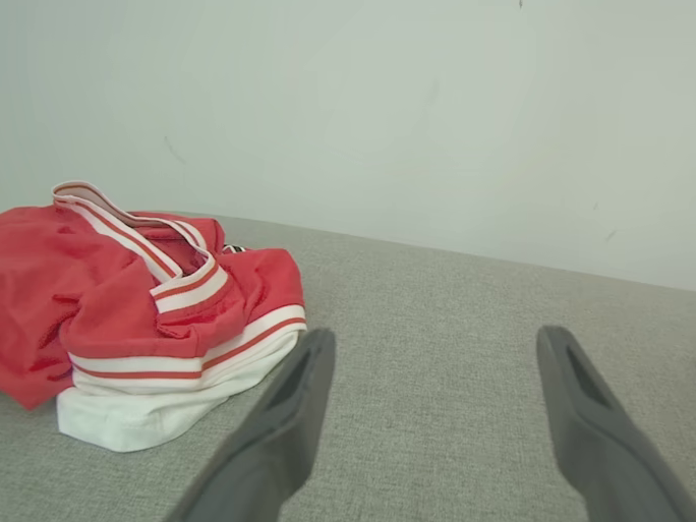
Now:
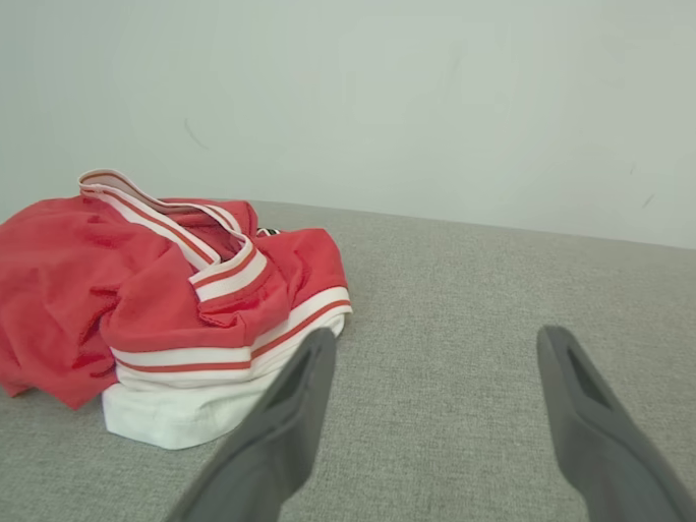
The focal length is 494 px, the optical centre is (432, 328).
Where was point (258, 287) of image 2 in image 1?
[217, 302]
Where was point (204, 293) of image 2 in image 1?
[163, 305]
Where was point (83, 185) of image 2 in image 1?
[57, 196]
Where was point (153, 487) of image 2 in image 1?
[98, 487]
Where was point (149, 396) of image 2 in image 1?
[101, 400]
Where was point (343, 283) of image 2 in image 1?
[300, 301]
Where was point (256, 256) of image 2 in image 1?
[218, 272]
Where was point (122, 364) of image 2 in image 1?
[78, 369]
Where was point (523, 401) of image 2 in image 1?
[460, 420]
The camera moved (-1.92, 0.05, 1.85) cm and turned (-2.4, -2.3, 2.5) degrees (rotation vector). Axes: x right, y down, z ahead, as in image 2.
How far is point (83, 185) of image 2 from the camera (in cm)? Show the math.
Match in image 1: (57, 196)
Lens distortion: too large to triangulate
Estimated depth ≈ 32.0 cm
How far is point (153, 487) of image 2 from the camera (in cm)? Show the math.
Match in image 1: (98, 487)
Lens distortion: too large to triangulate
Estimated depth ≈ 20.7 cm
